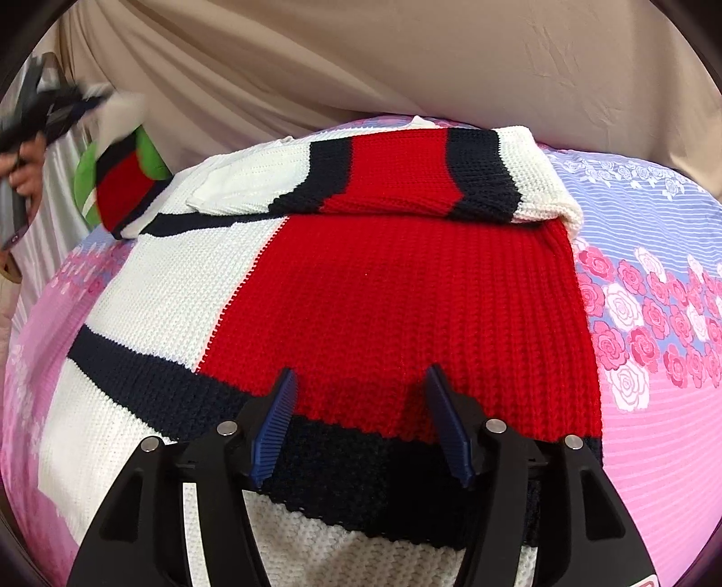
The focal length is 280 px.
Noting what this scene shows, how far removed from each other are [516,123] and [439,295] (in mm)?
330

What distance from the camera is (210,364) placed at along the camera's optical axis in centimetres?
16.2

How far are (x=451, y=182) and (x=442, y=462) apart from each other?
0.20 metres

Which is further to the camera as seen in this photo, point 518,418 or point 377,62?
point 377,62

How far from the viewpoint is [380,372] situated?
0.14 m

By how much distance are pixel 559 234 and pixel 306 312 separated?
0.614ft

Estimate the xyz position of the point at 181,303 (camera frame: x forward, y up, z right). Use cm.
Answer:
(20.3, 0.0, -15.6)

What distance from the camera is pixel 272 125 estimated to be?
1.362 ft

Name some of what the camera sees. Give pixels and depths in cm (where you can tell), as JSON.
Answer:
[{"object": "flowered sheet", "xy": [644, 316]}, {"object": "knitted sweater", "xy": [361, 293], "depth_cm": 17.4}]

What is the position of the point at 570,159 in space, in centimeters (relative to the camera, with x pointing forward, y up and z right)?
(26.5, 19.5, 28.2)

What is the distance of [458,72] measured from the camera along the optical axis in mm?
253

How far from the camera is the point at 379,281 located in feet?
0.58

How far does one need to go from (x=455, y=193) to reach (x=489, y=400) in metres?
0.15

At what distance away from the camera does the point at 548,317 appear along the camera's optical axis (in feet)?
0.44

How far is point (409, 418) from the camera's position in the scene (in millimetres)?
123

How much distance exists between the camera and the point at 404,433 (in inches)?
4.68

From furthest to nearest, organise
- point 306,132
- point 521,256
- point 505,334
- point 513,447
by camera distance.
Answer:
point 306,132, point 521,256, point 505,334, point 513,447
